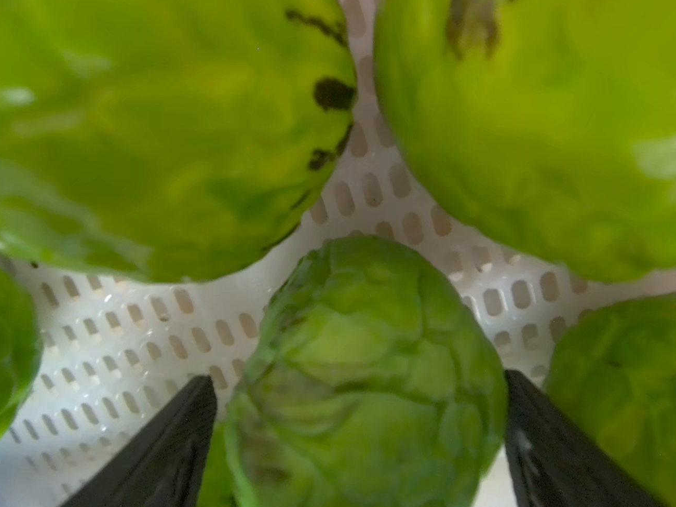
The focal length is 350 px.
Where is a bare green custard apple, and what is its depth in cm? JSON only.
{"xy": [365, 424], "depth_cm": 6.1}
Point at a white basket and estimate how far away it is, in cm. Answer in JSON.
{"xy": [130, 337], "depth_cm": 13.4}
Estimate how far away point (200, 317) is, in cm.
13.0
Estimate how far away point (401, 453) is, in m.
0.063
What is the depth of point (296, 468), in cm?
5.9
